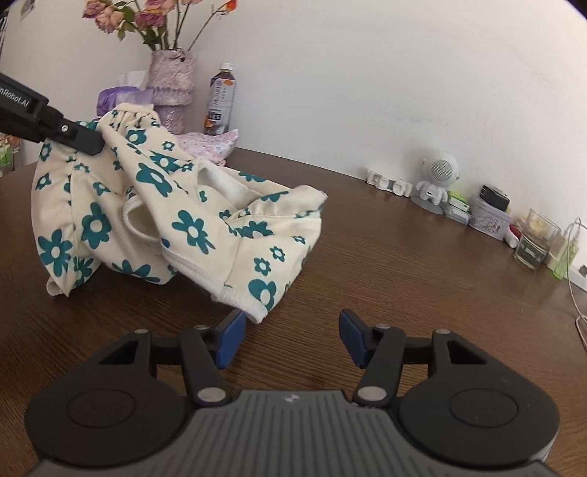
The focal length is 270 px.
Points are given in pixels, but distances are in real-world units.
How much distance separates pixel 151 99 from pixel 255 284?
0.567 metres

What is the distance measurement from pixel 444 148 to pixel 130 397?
2.233 feet

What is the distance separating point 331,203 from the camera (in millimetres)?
436

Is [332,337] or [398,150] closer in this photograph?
[332,337]

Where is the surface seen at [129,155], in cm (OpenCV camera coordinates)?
(-10.6, -6.0, 14.8)

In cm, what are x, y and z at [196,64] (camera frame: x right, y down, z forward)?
(-25.9, -49.4, 58.2)

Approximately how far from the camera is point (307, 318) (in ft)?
0.688

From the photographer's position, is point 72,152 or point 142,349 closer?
point 142,349

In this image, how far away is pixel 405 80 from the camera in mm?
495

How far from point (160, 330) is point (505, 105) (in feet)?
2.482

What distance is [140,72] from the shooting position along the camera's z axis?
1.460ft

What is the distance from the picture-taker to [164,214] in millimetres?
135

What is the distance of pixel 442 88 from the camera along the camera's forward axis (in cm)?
47.6

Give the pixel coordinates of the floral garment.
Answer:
[191, 220]

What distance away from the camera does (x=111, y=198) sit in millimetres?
153

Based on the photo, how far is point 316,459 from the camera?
1.48 inches

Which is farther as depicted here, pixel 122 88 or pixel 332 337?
pixel 122 88

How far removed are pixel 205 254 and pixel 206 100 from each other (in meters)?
0.648
